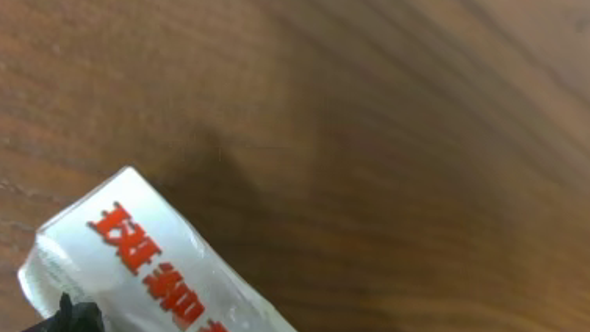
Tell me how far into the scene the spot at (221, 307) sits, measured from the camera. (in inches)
4.6

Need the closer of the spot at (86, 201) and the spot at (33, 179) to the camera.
spot at (86, 201)

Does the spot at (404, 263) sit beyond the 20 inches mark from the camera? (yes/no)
no

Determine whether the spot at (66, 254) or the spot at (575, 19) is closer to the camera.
spot at (66, 254)

